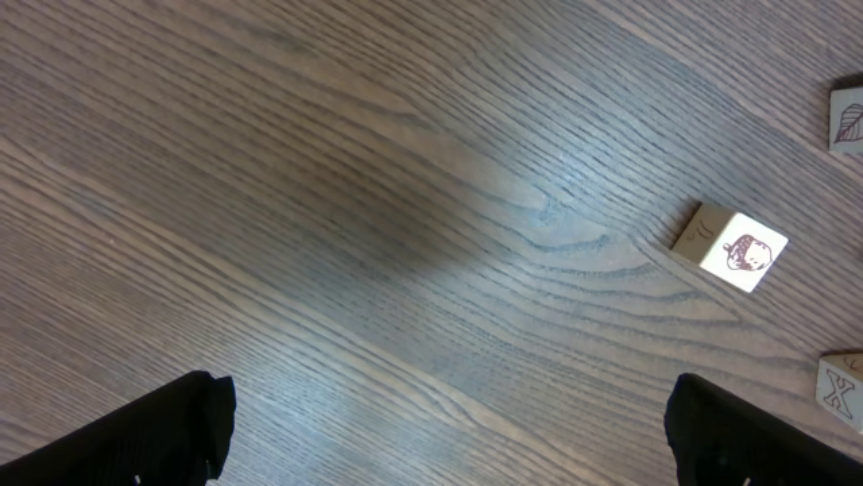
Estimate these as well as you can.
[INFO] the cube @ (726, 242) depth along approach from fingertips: 11.5 centimetres
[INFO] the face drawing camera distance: 20.6 centimetres
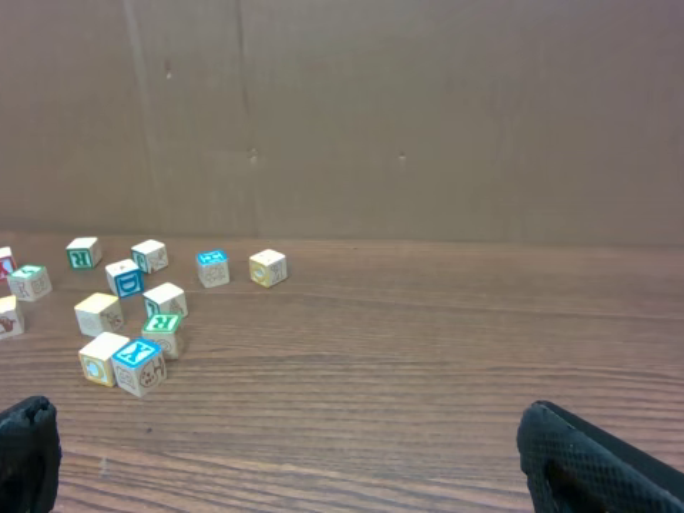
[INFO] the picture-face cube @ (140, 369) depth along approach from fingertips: 21.8 centimetres
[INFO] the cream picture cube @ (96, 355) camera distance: 37.5 centimetres
